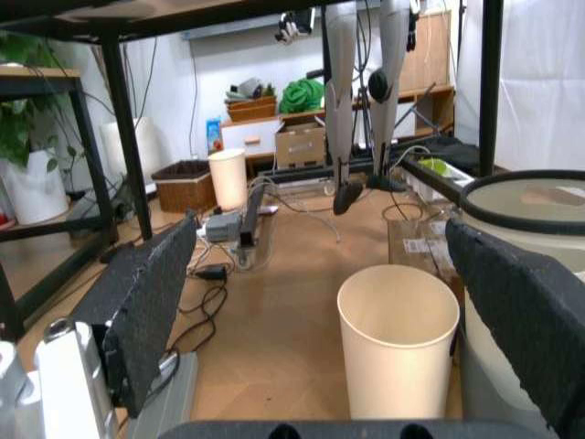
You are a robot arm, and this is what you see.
### Which is nearer in depth, pixel column 440, row 92 or the black-rimmed bin @ column 529, row 207? Answer in a sentence.
The black-rimmed bin @ column 529, row 207 is closest.

### Looking at this photo, what's the depth of the cream bin @ column 398, row 351? Answer in a sentence.
I'd estimate 1.6 feet.

### Pixel column 324, row 228 vs pixel column 359, row 149: is the first one nearer the camera?
yes

### What's the as-the-crow-flies distance from the black-rimmed bin @ column 529, row 207 to the cream bin @ column 398, row 351? Answer in a sentence.
I'd say 1.0 feet.

### Where along the depth axis is pixel column 88, row 83, counting from the camera? Answer in a sentence.
That's 8.5 feet.

### Estimate depth: pixel column 14, row 107. Answer in a sentence.
It's 6.8 feet away.

### Say the depth of pixel column 428, row 145. Tell me briefly.
Close to 7.3 feet.

### distance from camera to pixel column 231, row 147? Tell me briefly.
7.8 feet, roughly.

